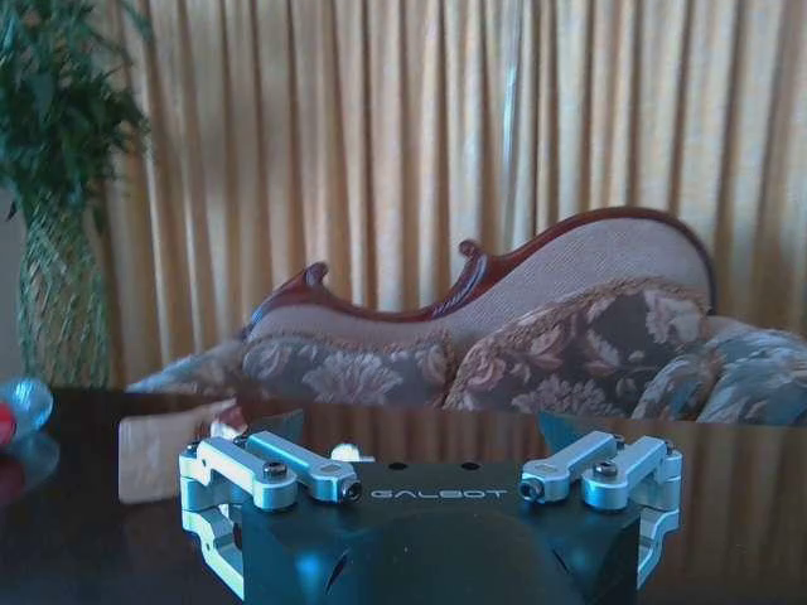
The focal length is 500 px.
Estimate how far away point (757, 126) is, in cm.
200.3
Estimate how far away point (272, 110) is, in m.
2.33
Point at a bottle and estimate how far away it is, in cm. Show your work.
Position in the image: (27, 400)
Edges: (26, 378), (26, 435)
Size in pixels = 435 - 378 = 57 px
True size: about 6.3 cm
Depth = focal length * true size / size in pixels = 500 * 6.3 / 57 = 55.3 cm
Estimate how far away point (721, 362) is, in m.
1.26
